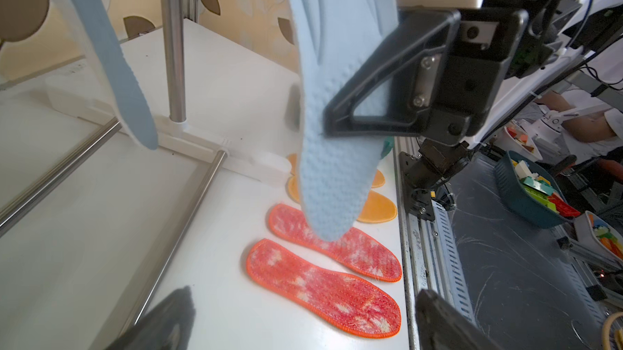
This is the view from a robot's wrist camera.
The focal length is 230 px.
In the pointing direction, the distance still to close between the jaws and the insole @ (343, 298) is 6.1 inches.
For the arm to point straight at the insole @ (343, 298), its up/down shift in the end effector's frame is 8.5 inches down.
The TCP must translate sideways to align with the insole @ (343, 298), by 2.2 inches right.
